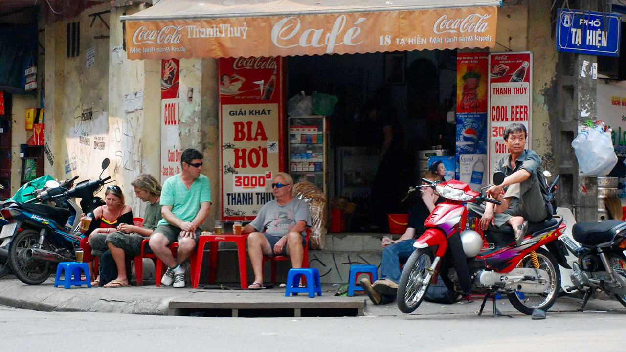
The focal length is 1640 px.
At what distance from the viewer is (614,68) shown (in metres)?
19.6

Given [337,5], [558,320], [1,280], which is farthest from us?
[1,280]

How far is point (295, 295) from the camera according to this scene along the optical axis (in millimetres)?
16516

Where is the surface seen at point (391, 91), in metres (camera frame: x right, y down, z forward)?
(1.11, -1.20, 23.27)

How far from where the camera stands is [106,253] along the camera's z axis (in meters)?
18.1

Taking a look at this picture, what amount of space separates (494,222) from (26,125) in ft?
44.9

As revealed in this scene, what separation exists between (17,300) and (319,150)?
169 inches

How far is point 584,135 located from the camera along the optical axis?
54.3 feet

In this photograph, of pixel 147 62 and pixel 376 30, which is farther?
pixel 147 62

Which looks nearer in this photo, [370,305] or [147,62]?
[370,305]

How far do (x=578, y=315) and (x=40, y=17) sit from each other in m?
13.3

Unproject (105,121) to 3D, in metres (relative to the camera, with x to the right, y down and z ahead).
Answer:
(-2.90, -0.77, 22.98)

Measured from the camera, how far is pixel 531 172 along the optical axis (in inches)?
562

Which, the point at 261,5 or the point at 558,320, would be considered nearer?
the point at 558,320

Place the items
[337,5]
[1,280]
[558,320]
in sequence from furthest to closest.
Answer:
[1,280] > [337,5] > [558,320]

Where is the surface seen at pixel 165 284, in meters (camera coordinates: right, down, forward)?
(-1.61, 1.19, 17.97)

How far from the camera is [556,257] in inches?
590

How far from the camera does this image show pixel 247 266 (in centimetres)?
1872

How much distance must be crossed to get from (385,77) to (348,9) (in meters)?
7.36

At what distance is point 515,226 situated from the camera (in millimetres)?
14320

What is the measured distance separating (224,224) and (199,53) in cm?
357

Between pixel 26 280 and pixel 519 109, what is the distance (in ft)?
19.1

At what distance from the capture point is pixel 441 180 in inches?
722
